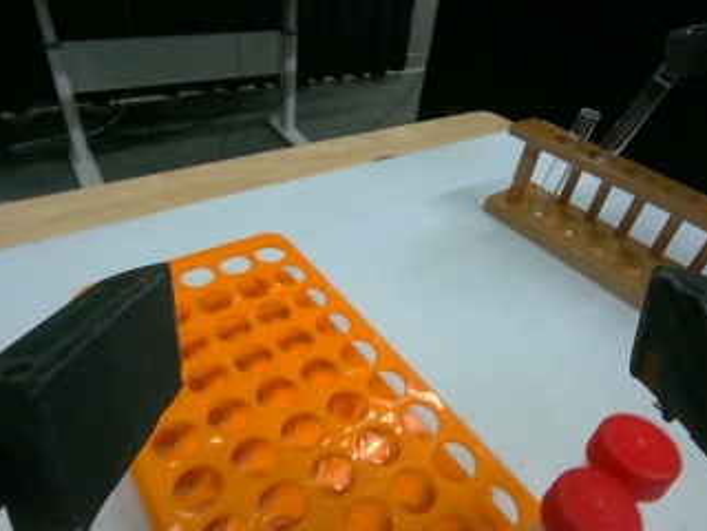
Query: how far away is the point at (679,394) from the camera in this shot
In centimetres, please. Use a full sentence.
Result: Relative to the camera, the point at (679,394) sits at a depth of 7.7 centimetres.
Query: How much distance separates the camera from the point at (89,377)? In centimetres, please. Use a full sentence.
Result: From where the picture was taken, the point at (89,377) is about 6.4 centimetres away.
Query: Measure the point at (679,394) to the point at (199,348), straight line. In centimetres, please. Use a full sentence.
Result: The segment joining the point at (679,394) and the point at (199,348) has a length of 20.2 centimetres.
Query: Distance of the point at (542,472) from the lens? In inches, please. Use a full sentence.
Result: The distance from the camera to the point at (542,472) is 9.8 inches.
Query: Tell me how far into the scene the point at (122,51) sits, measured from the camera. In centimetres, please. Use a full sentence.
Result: Along the camera's viewing axis, the point at (122,51) is 148.1 centimetres out.
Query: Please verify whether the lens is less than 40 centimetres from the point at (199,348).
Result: yes
